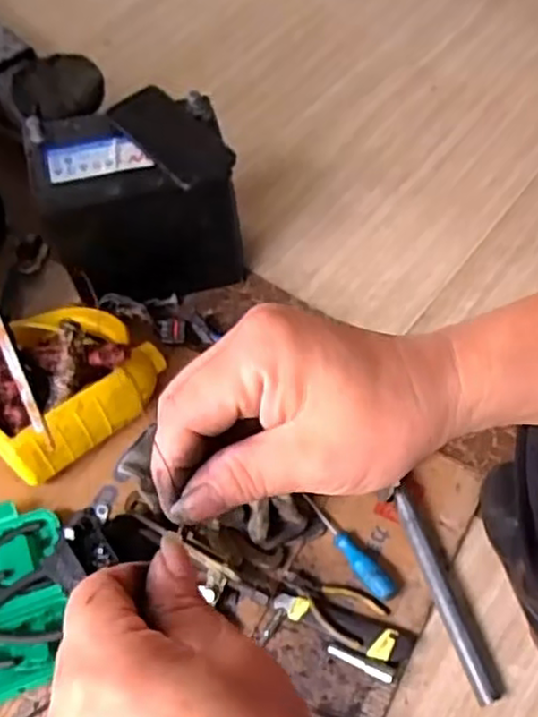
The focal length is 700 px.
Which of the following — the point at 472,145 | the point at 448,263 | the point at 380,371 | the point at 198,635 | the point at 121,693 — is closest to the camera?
the point at 121,693

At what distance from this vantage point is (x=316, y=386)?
254mm

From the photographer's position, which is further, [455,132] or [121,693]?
[455,132]

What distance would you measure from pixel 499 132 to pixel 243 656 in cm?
119.9

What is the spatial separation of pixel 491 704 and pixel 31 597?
52.8 cm

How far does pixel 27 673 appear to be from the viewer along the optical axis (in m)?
0.720

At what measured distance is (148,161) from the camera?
919 mm

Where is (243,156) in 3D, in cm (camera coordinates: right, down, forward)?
(-3.4, -30.0, 122.0)

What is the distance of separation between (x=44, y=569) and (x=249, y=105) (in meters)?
0.854

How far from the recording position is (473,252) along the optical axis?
109.9 centimetres

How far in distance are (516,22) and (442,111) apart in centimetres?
31.8

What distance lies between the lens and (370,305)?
1042 mm

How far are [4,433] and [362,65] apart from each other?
3.029ft

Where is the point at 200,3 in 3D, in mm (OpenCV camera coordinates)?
(-110, -598, 1443)

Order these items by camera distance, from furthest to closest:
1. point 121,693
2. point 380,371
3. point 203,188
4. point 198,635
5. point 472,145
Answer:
point 472,145 > point 203,188 > point 380,371 > point 198,635 > point 121,693

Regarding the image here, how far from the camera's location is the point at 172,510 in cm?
26.9

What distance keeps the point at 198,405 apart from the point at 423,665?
0.599 meters

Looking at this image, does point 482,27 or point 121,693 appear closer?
point 121,693

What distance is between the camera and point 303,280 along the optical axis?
108.6 cm

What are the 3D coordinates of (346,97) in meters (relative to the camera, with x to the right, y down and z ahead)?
(0.138, -0.422, 1.318)

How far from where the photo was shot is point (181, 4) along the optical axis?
144.3 centimetres

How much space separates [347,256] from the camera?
110.7 centimetres

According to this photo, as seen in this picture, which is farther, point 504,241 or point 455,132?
point 455,132
